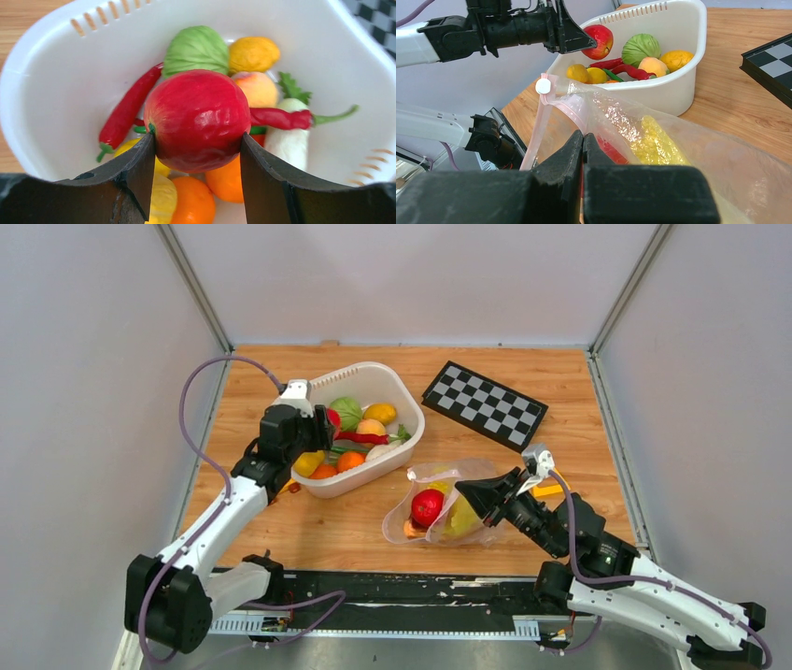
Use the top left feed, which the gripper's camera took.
1. Which one is deeper in the image, the round red fruit at (198, 119) or the green cabbage at (196, 49)?
a. the green cabbage
b. the round red fruit
a. the green cabbage
2. How far should the jaws open to grab the round red fruit at (198, 119)?
a. 2.6 inches
b. 7.1 inches
c. 4.3 inches
d. 1.5 inches
a. 2.6 inches
